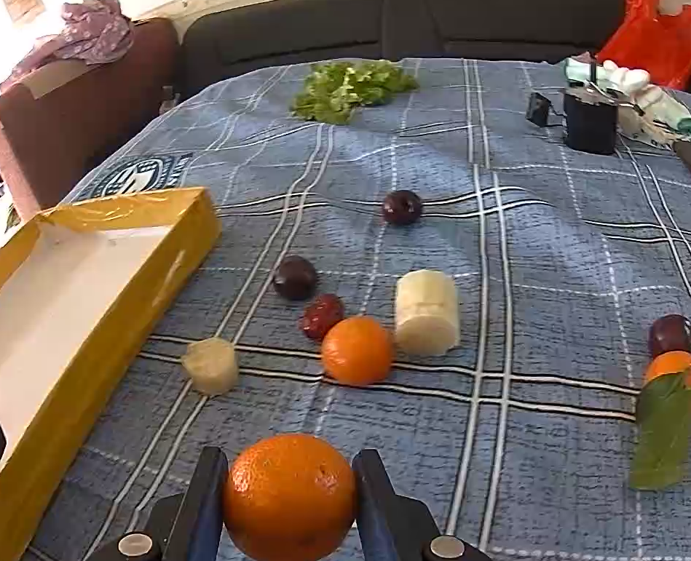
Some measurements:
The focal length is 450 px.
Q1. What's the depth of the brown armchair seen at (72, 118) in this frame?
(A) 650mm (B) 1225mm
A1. B

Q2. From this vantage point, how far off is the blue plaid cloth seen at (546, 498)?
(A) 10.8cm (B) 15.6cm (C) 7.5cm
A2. B

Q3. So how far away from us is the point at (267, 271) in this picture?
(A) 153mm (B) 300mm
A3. B

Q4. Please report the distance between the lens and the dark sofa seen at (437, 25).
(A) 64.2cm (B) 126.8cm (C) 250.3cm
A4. B

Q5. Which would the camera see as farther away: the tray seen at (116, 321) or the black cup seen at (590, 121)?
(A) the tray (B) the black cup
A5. B

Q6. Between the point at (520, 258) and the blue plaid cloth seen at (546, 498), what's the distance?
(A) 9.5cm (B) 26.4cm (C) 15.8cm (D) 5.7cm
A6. C

